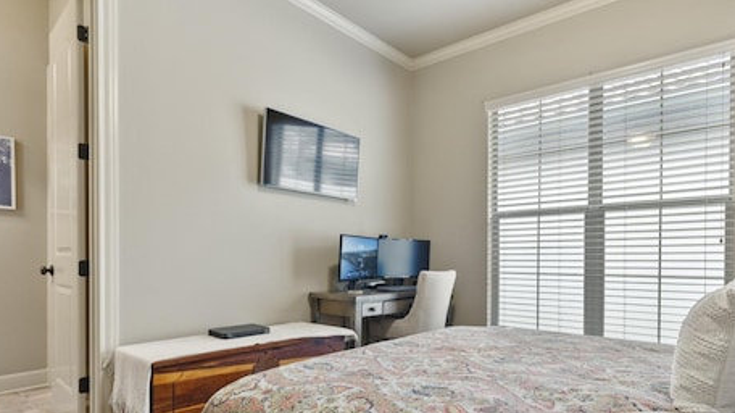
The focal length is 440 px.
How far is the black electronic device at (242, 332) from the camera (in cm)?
267.3
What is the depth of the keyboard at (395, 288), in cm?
377.0
